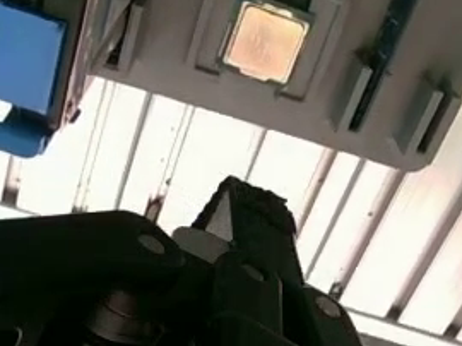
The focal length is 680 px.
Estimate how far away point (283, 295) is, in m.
0.137
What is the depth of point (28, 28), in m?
0.181
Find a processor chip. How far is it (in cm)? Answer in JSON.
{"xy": [267, 31], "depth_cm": 31.4}
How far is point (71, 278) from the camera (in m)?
0.102
